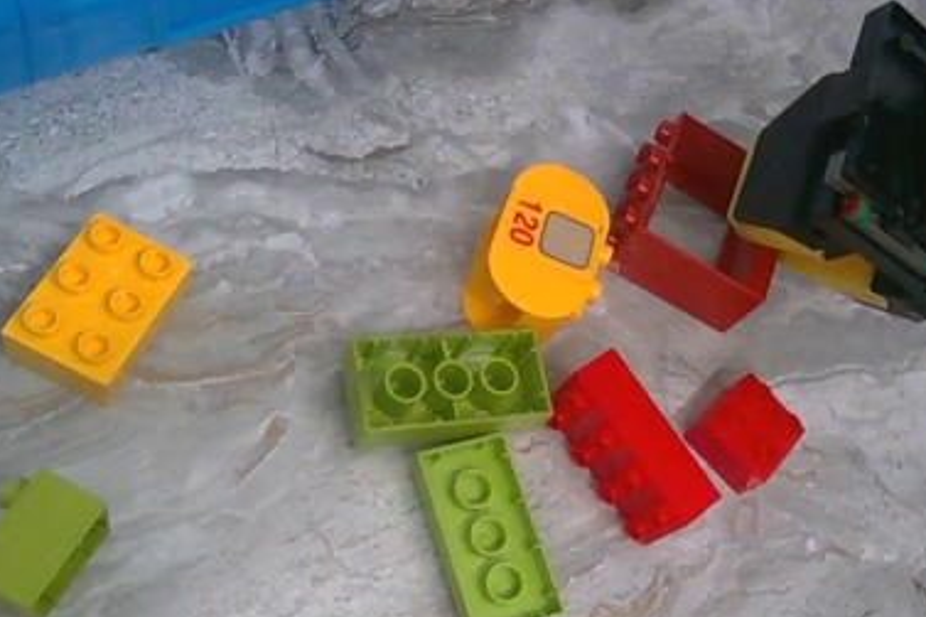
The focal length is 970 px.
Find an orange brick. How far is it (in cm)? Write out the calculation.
Position in the image: (94, 306)
Edge pixels: (51, 367), (143, 236)
Size in pixels = sqrt((143 - 51)^2 + (367 - 236)^2) = 160 px
Real size: about 4.8 cm
Depth = focal length * real size / size in pixels = 970 * 4.8 / 160 = 29.1 cm
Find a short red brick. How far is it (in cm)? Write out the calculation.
Position in the image: (745, 431)
Edge pixels: (716, 401), (778, 467)
Size in pixels = sqrt((778 - 716)^2 + (467 - 401)^2) = 91 px
Real size: about 3.3 cm
Depth = focal length * real size / size in pixels = 970 * 3.3 / 91 = 35.2 cm
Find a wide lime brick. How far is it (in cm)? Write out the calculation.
Position in the image: (448, 387)
Edge pixels: (345, 393), (545, 380)
Size in pixels = sqrt((545 - 345)^2 + (393 - 380)^2) = 200 px
Real size: about 6.7 cm
Depth = focal length * real size / size in pixels = 970 * 6.7 / 200 = 32.5 cm
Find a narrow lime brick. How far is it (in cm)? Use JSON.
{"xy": [490, 534], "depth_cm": 31.5}
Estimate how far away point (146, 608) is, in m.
0.274
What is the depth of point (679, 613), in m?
0.342
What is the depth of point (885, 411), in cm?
41.5
